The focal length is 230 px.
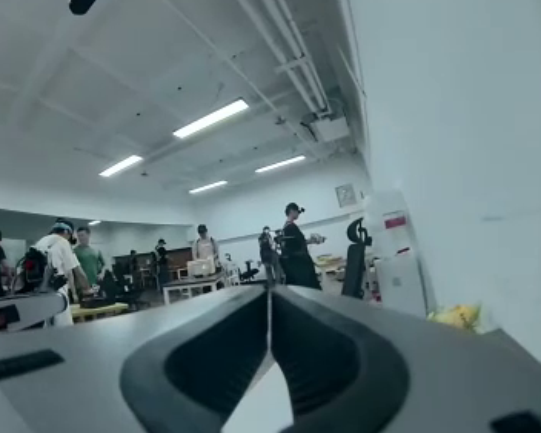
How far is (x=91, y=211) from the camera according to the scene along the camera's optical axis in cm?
433.2

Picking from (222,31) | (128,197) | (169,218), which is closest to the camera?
(222,31)

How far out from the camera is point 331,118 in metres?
3.221

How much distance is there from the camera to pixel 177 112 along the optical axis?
11.305 ft

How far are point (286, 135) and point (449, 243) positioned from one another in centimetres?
428.7

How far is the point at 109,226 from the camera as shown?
5308mm

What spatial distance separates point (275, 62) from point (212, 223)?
406.0cm

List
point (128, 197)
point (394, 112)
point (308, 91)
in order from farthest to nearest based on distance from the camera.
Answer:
point (128, 197), point (308, 91), point (394, 112)

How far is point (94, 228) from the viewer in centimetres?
520.3

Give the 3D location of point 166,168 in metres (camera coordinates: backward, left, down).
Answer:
(-5.190, 2.488, -1.097)

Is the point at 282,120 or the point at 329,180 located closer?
the point at 282,120

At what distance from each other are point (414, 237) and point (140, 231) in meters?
5.848

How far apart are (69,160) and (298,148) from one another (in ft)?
16.534

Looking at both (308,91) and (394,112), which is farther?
(308,91)

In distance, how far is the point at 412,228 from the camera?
1345 millimetres

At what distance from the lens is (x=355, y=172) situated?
15.943 feet

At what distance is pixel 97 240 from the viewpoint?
5241 millimetres

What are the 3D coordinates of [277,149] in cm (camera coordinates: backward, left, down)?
(-503.6, -15.6, -149.1)

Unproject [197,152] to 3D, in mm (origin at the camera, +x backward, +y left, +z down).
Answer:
(-4744, 1587, -1343)

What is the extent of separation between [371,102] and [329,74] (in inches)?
78.14

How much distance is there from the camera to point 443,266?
0.830 meters

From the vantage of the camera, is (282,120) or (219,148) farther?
(219,148)

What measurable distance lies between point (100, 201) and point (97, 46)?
3.494 metres
